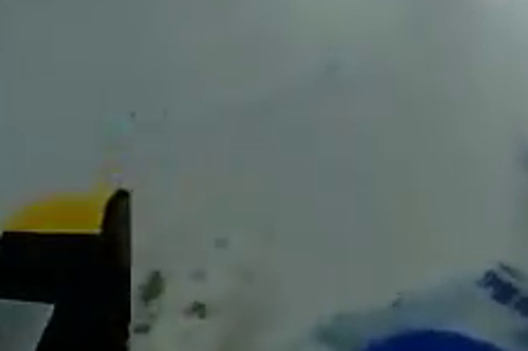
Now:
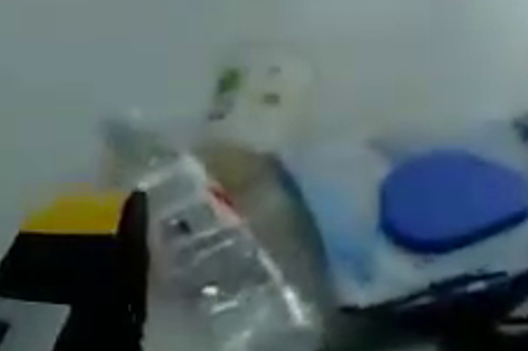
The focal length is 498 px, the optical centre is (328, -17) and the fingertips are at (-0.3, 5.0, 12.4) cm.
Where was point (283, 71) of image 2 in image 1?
[213, 269]
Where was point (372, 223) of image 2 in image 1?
out of view
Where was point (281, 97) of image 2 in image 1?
[210, 306]
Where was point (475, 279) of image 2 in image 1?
out of view
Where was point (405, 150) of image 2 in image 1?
[360, 338]
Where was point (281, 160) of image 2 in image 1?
out of view
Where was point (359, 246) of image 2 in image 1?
out of view
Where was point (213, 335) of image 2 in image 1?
out of view
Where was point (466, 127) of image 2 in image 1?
[431, 292]
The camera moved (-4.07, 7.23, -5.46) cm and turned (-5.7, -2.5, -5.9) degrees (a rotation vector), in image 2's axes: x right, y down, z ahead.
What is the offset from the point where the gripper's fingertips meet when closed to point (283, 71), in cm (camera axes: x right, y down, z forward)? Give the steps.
Same point in image 1: (213, 269)
Lens distortion: too large to triangulate
Depth by eye ≈ 30.4 cm
Right of the camera = (x - centre x) * depth / focal length = (283 - 328) * 30.4 / 498 = -2.7 cm
Down from the camera = (y - centre y) * depth / focal length = (71 - (-17)) * 30.4 / 498 = 5.4 cm
From the fingertips = (right, down, depth) - fingertips = (-2.7, 5.4, 30.4) - (-0.3, 5.0, 12.4) = (-2.4, 0.4, 18.0) cm
Between the fingers? no
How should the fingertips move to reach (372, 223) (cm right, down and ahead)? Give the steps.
Same point in image 1: out of view, so can't triangulate
Depth by eye ≈ 24.2 cm
Right of the camera ≈ 2.4 cm
Down from the camera ≈ 12.7 cm
From the fingertips = (right, down, depth) - fingertips = (2.4, 12.7, 24.2) - (-0.3, 5.0, 12.4) = (2.7, 7.7, 11.8) cm
Between the fingers? no
